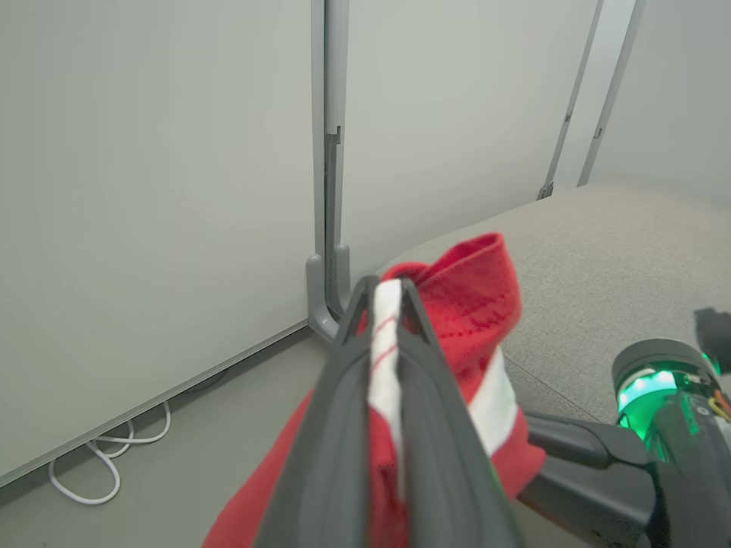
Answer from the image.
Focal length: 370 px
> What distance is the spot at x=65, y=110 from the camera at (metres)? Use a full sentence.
In this image, the depth of the spot at x=65, y=110 is roughly 0.437 m.
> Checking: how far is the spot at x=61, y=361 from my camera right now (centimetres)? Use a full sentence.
The estimated depth of the spot at x=61, y=361 from the camera is 55.1 cm.
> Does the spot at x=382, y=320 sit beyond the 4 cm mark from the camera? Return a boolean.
true
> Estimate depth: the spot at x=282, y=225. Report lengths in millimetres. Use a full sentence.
In this image, the depth of the spot at x=282, y=225 is roughly 719 mm.
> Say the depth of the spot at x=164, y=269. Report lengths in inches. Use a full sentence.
The camera sees the spot at x=164, y=269 at a depth of 23.6 in.
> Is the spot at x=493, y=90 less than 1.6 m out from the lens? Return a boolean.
true
